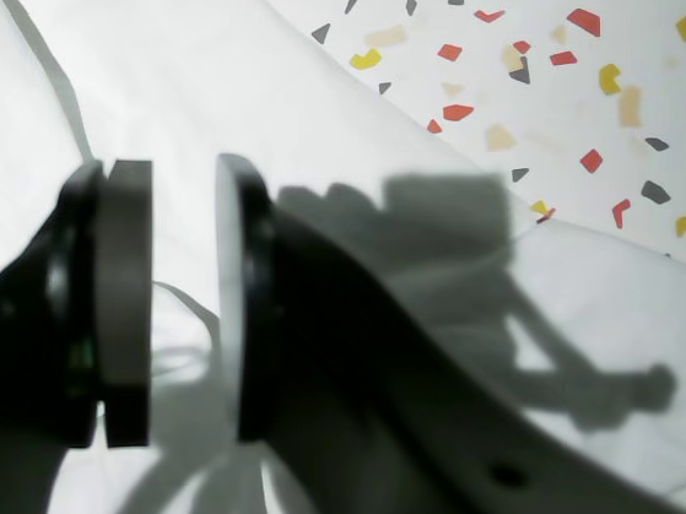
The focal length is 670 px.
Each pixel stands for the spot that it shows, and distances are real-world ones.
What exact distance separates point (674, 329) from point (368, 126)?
0.479 feet

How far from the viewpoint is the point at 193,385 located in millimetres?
285

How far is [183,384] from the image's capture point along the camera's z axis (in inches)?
11.22

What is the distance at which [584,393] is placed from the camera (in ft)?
1.007

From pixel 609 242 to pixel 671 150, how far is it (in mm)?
47

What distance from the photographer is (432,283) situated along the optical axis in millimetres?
304

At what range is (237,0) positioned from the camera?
0.985 feet

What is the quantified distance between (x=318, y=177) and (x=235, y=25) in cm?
8.0

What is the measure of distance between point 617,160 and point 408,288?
0.336 feet

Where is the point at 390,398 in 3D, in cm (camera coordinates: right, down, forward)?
(0.4, 1.4, 7.0)

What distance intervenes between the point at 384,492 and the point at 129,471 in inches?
9.63

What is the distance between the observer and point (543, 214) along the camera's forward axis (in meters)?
0.312

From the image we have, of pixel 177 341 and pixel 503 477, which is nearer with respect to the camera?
pixel 503 477

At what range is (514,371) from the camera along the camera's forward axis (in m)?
0.306

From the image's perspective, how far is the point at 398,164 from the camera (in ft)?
1.004

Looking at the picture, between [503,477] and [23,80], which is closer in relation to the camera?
[503,477]

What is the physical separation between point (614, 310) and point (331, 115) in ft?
0.460

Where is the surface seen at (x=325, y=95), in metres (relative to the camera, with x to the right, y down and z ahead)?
(-0.009, -0.072, 0.303)

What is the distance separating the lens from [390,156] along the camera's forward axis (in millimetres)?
306

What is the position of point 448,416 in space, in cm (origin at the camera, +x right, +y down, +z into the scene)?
(0.9, 1.5, 6.9)
